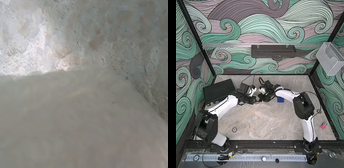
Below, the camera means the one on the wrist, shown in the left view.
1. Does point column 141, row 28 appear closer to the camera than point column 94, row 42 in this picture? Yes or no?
Yes
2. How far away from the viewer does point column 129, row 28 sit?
Looking through the camera, point column 129, row 28 is about 13.5 centimeters away.
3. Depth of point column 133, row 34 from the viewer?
The estimated depth of point column 133, row 34 from the camera is 13.4 centimeters.
